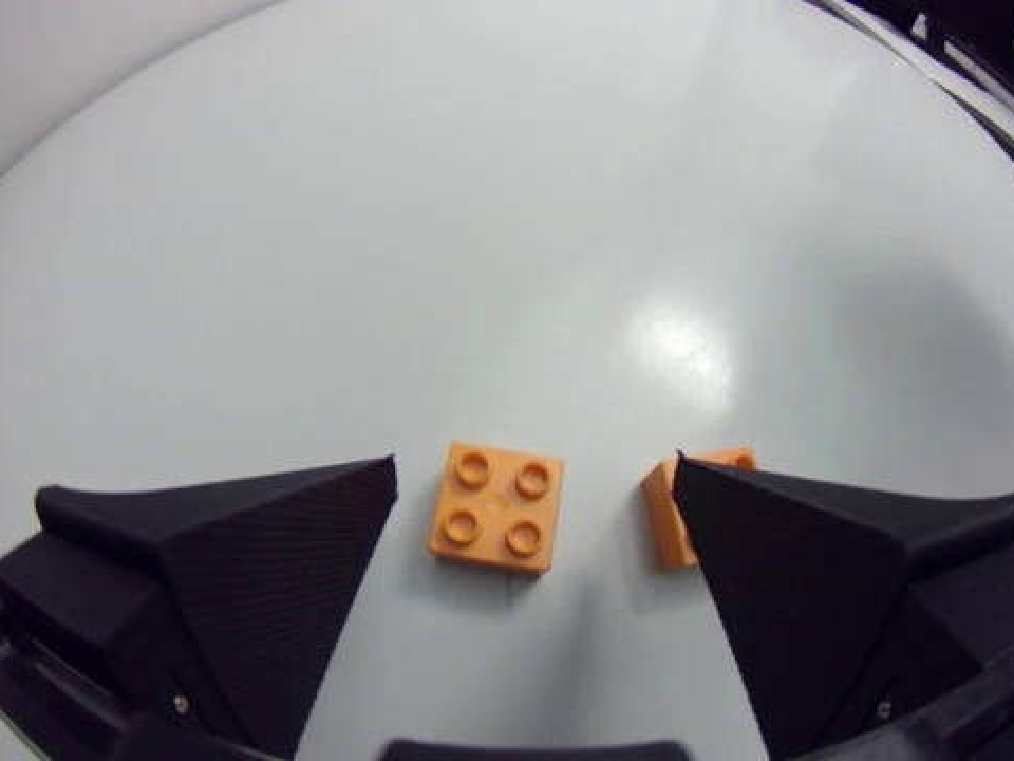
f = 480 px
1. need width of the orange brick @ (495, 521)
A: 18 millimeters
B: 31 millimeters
B
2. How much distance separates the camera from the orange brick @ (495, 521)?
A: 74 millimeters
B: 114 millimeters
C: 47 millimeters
B
